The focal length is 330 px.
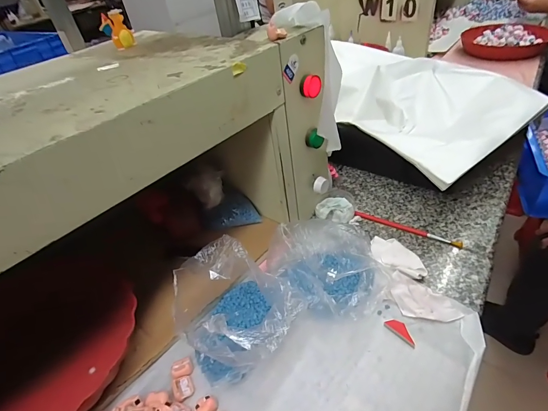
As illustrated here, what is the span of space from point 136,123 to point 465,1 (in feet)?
5.573

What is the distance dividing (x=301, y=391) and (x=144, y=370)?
18.6cm

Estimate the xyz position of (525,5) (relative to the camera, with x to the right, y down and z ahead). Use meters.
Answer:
(0.841, -0.670, 1.097)

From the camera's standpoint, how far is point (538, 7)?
1.071 meters

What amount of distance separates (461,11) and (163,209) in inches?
61.92

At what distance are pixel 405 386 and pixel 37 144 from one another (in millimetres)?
394

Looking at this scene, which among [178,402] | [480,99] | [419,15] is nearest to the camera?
[178,402]

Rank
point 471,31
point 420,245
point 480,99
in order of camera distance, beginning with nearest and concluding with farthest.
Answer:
point 420,245, point 480,99, point 471,31

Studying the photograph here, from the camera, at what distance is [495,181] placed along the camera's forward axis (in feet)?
1.897

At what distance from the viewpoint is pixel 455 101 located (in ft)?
2.177

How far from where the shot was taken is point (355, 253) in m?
0.386

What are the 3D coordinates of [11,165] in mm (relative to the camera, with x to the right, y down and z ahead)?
(-175, -26, 223)

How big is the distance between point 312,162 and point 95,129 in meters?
0.320

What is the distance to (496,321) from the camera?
109.6 centimetres

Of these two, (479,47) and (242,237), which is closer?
(242,237)

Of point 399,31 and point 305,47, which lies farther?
point 399,31

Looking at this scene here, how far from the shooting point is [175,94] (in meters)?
0.296

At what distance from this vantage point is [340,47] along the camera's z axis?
93.1 cm

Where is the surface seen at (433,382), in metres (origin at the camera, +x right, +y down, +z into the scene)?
(0.165, 0.183, 0.335)

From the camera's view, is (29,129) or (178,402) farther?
(178,402)

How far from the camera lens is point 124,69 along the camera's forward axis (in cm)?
35.6

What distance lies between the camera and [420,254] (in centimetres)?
46.9

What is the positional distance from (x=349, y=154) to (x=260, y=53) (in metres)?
0.352
